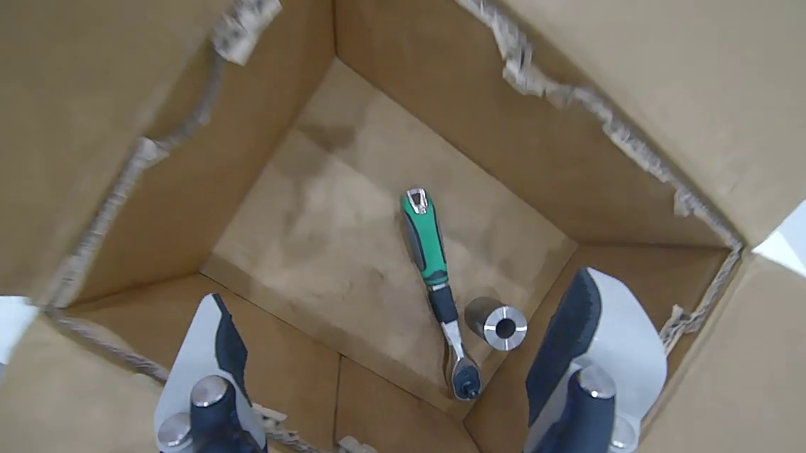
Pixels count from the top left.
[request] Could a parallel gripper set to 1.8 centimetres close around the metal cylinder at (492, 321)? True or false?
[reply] False
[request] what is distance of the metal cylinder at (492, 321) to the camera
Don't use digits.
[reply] Twenty-nine centimetres
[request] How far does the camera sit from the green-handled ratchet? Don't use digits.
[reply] Thirty centimetres
